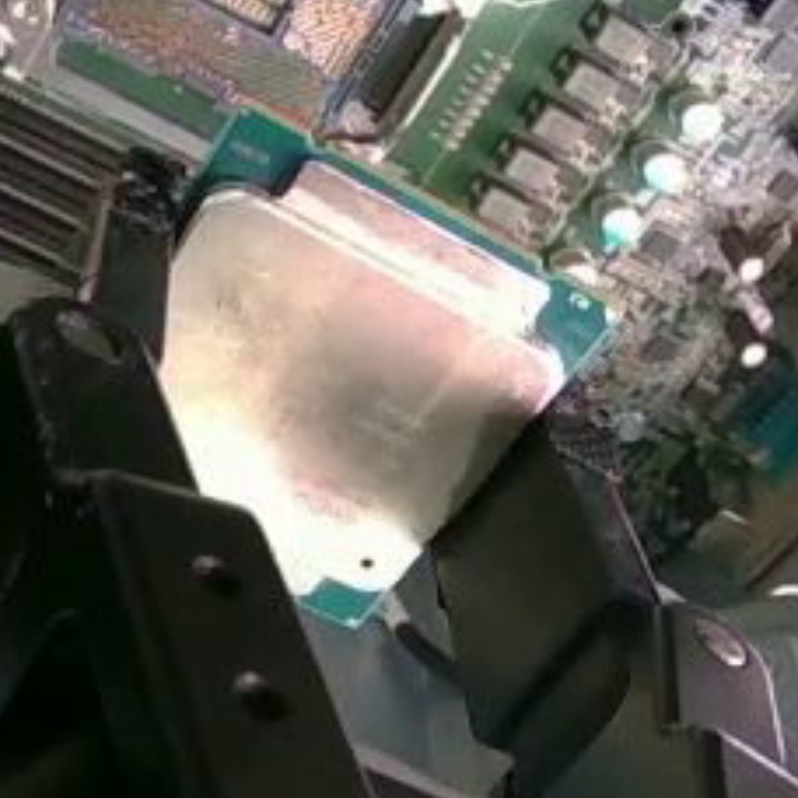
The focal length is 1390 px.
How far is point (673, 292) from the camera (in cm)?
30.7
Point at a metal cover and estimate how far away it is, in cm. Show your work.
Position in the image: (355, 362)
Edge pixels: (184, 241), (477, 485)
Size in pixels = √((477 - 184)² + (485 - 241)²) = 381 px
True size ≈ 4.1 cm
Distance = focal length · true size / size in pixels = 1390 · 4.1 / 381 = 15.0 cm
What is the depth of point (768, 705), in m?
0.12
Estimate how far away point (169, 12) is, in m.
0.27
